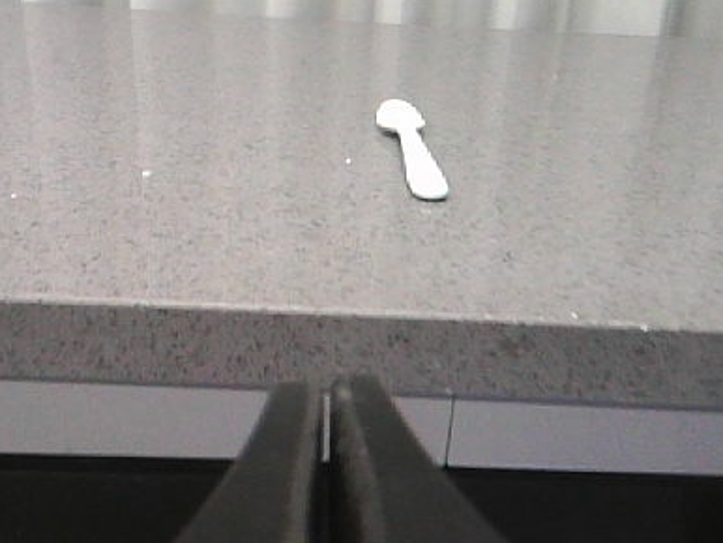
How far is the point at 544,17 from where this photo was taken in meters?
1.004

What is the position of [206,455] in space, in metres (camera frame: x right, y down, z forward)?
(-0.072, 0.085, 0.434)

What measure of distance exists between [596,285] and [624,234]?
0.068 meters

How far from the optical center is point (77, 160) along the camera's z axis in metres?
0.535

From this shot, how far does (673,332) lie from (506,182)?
0.172m

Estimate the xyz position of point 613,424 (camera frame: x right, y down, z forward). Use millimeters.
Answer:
(115, 69, 438)

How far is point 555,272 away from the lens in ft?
1.461

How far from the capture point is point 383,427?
10.2 cm

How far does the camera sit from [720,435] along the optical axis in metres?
0.442

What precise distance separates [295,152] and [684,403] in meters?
0.270

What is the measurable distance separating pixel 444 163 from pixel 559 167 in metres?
0.071

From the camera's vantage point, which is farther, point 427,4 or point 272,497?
point 427,4

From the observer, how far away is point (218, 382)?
40.9cm

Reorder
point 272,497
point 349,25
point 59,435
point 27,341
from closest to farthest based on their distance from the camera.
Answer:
point 272,497 < point 27,341 < point 59,435 < point 349,25

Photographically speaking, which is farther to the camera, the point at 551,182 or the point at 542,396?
the point at 551,182

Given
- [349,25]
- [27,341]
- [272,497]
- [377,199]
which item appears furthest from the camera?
[349,25]

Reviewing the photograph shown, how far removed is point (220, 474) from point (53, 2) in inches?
27.26

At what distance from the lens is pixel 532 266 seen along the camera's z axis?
0.448 m

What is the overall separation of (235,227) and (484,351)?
0.464 ft

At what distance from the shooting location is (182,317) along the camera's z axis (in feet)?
1.289

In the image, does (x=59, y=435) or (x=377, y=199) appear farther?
(x=377, y=199)

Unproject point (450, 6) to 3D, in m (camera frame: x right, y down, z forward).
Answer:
(0.097, -0.290, 1.003)

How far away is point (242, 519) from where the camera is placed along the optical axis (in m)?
0.084
